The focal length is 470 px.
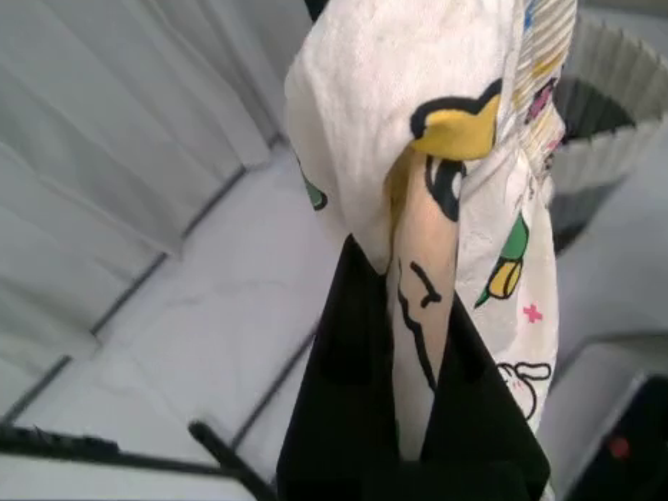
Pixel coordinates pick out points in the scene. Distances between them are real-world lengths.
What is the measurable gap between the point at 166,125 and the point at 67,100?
271 mm

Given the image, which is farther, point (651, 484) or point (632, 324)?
point (632, 324)

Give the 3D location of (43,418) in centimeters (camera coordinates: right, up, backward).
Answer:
(-83.9, -48.7, -134.5)

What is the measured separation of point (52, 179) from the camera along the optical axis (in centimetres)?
114.0

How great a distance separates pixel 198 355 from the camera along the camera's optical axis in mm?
1293

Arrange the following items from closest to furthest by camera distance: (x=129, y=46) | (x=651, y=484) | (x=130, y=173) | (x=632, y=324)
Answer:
(x=651, y=484)
(x=632, y=324)
(x=129, y=46)
(x=130, y=173)

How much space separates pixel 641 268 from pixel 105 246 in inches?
55.13

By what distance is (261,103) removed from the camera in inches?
55.82

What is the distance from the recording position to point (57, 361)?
138.0 cm

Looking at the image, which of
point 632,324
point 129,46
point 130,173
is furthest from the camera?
point 130,173

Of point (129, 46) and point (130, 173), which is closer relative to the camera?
point (129, 46)

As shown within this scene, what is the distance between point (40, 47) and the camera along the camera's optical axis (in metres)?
1.01

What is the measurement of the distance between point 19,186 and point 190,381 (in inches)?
25.26

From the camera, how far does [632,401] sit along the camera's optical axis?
0.71 meters

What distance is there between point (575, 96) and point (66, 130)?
117.6 centimetres

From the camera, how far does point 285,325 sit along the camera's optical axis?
1.25m

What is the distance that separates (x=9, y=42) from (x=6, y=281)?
589 millimetres

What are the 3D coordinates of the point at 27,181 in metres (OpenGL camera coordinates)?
(-0.734, 0.167, -1.119)

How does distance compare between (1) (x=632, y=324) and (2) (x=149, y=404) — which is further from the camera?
(2) (x=149, y=404)

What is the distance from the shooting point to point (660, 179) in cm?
112.0

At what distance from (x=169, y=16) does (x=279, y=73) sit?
34.4cm

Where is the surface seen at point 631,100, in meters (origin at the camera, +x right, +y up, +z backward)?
(0.555, 0.279, -0.847)

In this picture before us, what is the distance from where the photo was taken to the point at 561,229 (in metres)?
0.99
